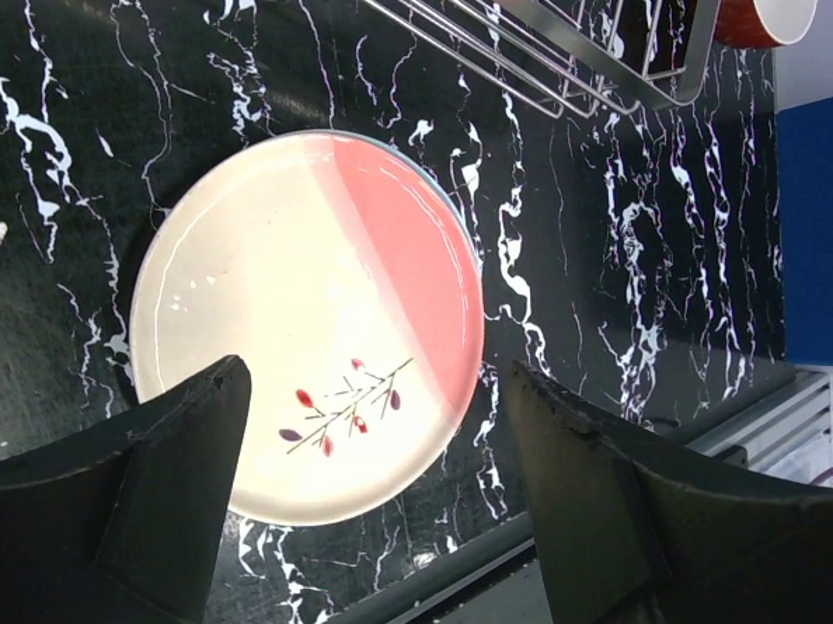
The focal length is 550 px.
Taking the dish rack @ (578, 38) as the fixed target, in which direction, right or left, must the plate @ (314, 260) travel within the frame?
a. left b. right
b.
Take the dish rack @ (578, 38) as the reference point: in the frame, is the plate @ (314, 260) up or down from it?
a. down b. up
a.
